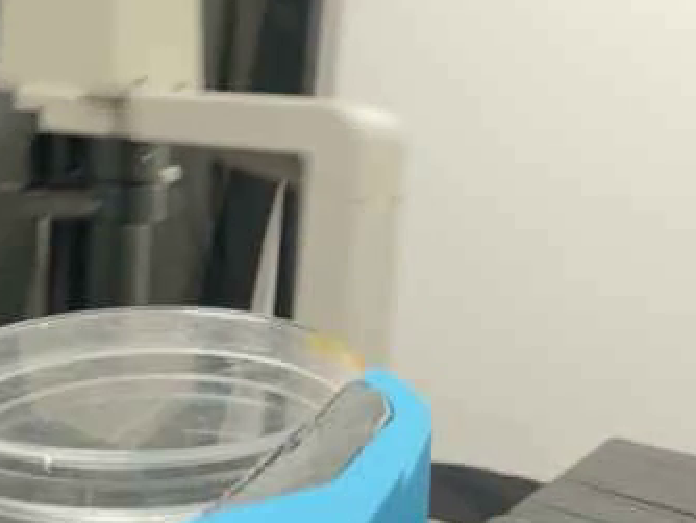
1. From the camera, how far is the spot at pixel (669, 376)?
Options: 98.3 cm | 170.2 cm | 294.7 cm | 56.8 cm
98.3 cm
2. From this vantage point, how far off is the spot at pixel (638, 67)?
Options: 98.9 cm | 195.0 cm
98.9 cm
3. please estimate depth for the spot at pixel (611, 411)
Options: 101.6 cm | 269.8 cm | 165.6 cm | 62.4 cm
101.6 cm
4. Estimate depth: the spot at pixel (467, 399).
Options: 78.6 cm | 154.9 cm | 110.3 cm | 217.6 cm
110.3 cm
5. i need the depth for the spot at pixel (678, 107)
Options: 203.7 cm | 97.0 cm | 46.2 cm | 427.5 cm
97.0 cm
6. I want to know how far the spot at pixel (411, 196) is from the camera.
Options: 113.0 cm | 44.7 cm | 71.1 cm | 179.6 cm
113.0 cm
